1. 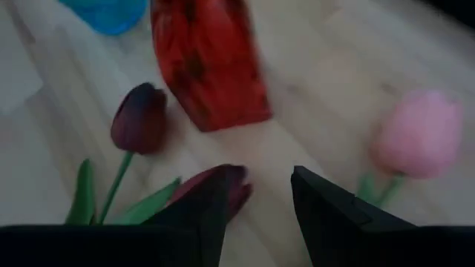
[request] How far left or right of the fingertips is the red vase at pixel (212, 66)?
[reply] Left: 2.3 centimetres
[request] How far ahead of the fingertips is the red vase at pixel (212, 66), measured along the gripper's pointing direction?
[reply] 1.9 centimetres
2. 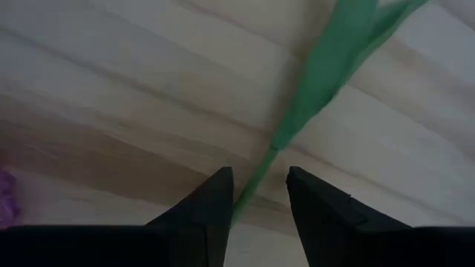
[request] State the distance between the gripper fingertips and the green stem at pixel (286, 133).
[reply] 2.1 centimetres
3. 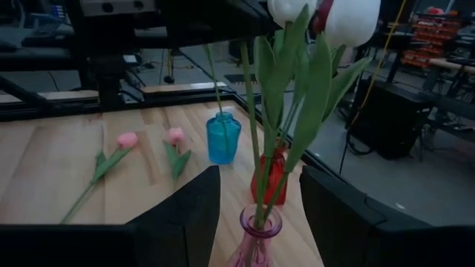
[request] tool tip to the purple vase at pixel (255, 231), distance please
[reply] 10.0 centimetres
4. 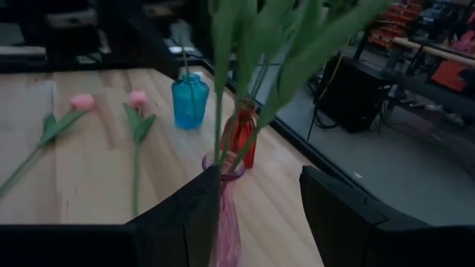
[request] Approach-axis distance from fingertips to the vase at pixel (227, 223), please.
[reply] 14.4 centimetres
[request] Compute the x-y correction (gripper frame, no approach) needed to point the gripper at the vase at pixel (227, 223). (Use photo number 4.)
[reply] Left: 2.7 centimetres, down: 15.4 centimetres
